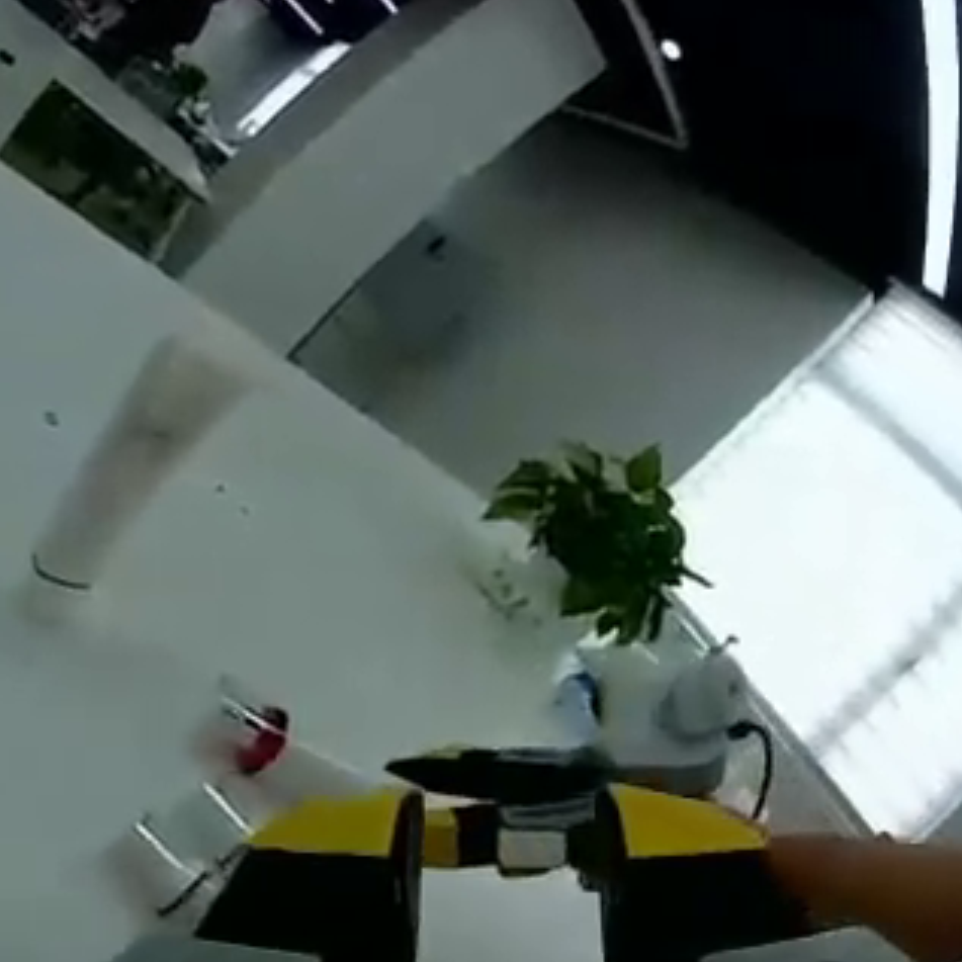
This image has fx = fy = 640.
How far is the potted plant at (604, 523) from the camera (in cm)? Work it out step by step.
Physical size ≈ 34.6 cm
Edges: (553, 459), (670, 606)
Apparent size = √((670 - 553)² + (606 - 459)²) = 188 px
Depth = focal length · physical size / apparent size = 640 · 34.6 / 188 = 117.8 cm
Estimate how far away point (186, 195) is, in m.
2.052
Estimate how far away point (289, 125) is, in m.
2.399
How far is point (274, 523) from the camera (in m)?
0.647
